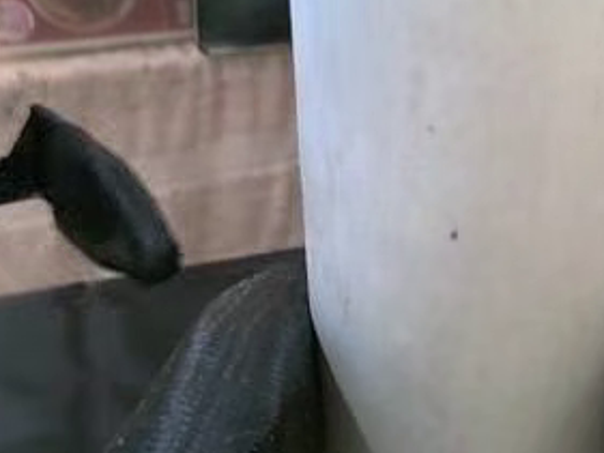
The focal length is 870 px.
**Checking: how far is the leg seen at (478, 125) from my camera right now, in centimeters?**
6.5 cm

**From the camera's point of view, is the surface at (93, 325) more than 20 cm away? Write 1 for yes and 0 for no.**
1

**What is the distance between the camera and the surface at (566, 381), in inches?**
3.0 in

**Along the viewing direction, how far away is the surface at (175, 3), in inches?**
27.0 in

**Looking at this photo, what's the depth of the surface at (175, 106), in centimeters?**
72.3 cm

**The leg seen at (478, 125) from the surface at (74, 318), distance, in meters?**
0.356 m

